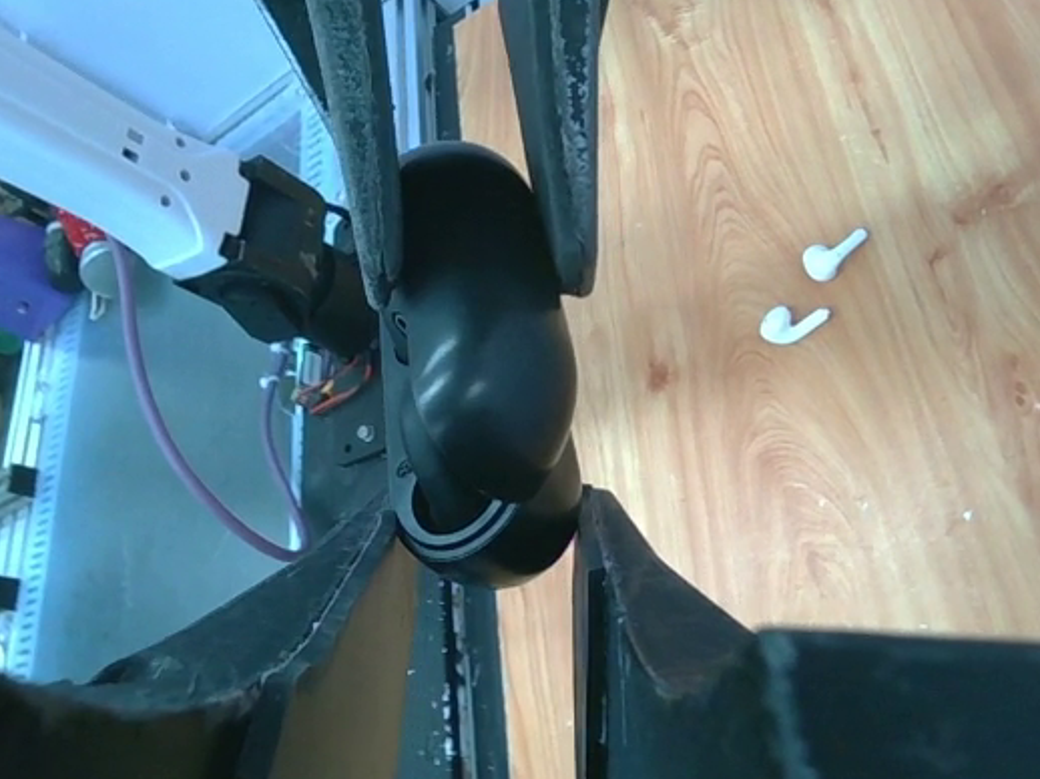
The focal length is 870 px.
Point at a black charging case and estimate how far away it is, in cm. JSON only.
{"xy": [476, 358], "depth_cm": 10.9}
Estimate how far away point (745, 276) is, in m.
0.438
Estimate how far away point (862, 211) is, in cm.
41.0
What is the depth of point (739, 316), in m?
0.433
